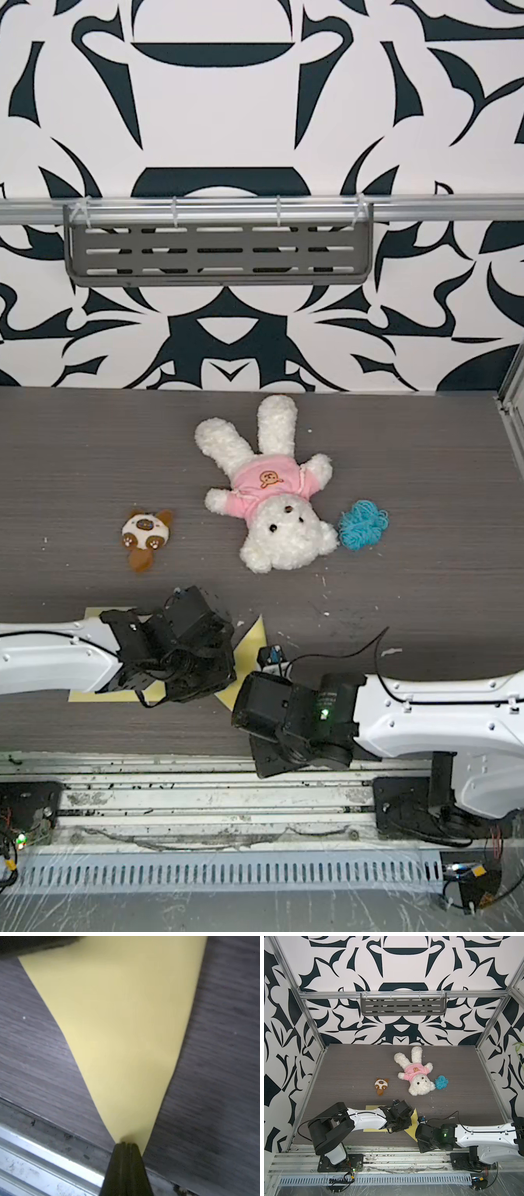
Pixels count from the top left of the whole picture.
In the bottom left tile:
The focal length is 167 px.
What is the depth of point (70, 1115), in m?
0.104
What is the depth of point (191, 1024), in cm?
7.5
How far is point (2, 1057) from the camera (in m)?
0.105
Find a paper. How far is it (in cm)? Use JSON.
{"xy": [132, 1035], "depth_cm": 8.0}
